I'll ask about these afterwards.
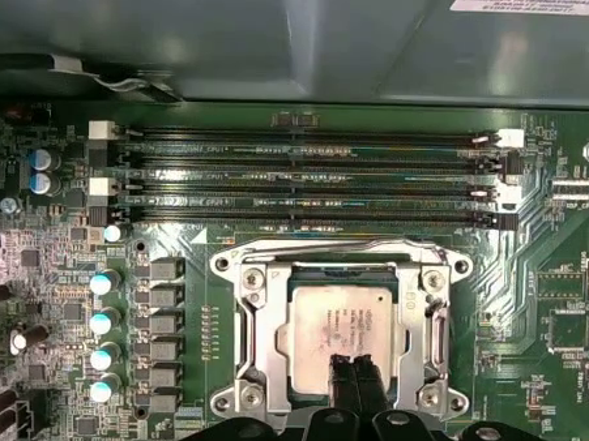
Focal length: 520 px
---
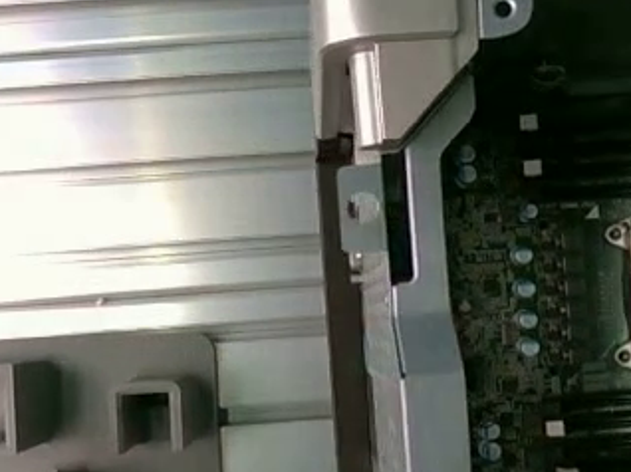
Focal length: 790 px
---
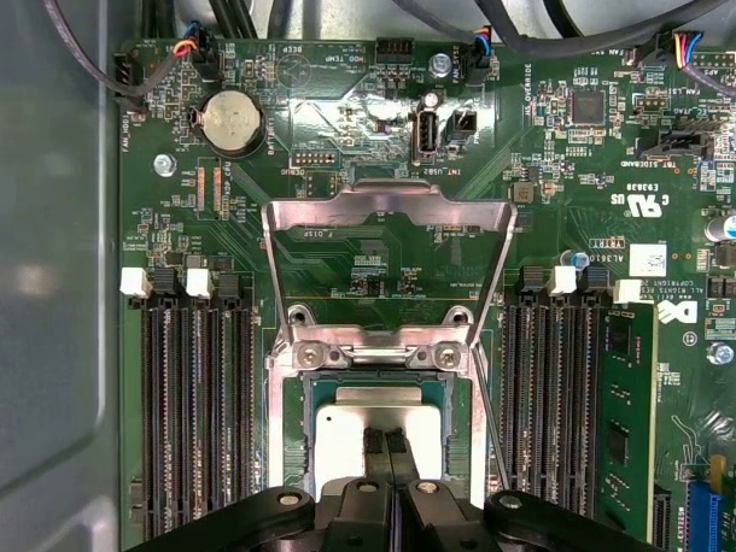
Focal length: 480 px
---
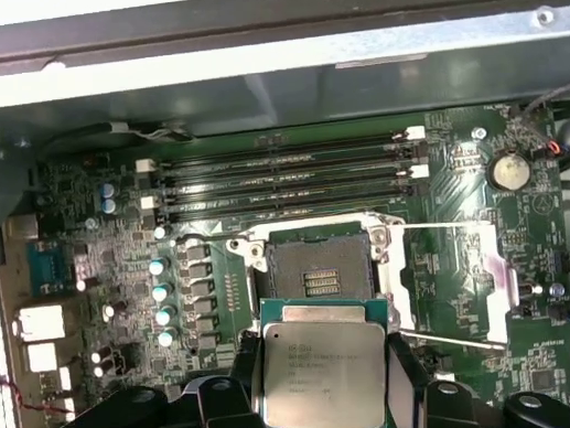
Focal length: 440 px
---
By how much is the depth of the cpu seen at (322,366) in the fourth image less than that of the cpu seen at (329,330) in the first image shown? 0.050 metres
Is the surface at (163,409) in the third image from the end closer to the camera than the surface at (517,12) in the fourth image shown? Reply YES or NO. NO
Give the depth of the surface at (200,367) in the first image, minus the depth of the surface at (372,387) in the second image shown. -0.104 metres
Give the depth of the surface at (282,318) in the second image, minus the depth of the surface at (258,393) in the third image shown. 0.206 metres
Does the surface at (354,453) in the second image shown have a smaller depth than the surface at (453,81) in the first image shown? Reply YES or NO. NO
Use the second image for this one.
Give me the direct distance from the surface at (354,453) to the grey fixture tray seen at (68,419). 0.134 metres
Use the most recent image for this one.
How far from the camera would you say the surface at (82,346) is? 0.264 metres
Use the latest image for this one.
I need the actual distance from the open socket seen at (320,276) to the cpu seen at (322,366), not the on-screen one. 0.103 metres
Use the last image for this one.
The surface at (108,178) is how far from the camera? 0.261 metres
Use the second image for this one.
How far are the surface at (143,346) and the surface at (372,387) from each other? 0.116 metres
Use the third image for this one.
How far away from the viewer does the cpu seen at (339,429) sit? 0.160 metres
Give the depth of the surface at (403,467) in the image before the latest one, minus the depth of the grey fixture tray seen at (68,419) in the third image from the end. -0.230 metres
